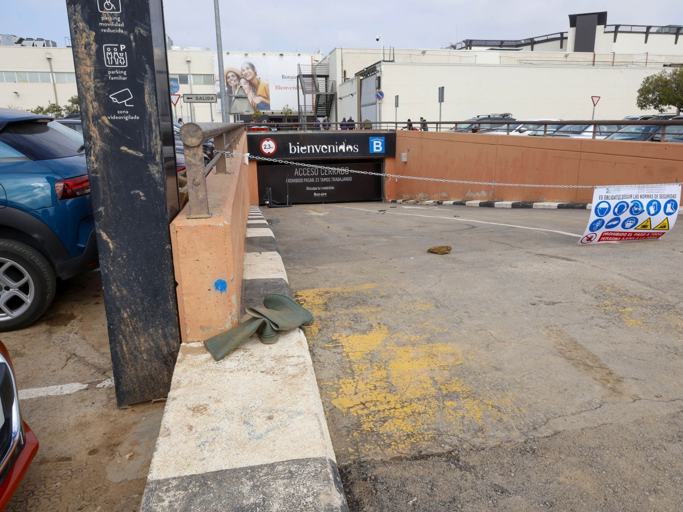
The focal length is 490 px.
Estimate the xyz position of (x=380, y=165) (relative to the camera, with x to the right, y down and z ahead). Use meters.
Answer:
(2.03, -4.72, 25.54)

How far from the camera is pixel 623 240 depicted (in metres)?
6.68

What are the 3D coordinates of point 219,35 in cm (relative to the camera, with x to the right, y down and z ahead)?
(-492, -897, 2011)

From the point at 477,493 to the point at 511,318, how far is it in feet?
6.68

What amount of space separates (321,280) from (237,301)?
2080mm

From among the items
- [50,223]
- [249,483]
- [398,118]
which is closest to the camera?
[249,483]

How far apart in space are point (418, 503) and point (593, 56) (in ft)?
180

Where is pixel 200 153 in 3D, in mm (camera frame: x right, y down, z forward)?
(-819, -596, 2895)

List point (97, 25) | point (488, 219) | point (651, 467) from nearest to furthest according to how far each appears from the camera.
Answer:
point (651, 467) → point (97, 25) → point (488, 219)

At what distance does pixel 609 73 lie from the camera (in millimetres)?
39063

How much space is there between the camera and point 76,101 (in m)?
56.5

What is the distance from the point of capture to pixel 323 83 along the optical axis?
54624mm

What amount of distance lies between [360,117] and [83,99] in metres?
39.7

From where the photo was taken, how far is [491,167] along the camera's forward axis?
679 inches

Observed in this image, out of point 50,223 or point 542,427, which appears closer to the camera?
point 542,427

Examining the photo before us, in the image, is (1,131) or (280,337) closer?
(280,337)

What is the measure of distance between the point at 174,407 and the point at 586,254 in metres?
5.38

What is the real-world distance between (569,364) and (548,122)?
1274 cm

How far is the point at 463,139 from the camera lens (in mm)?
18623

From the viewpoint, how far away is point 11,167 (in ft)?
13.7

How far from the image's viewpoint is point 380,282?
198 inches

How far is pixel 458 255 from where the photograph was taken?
6.19 metres
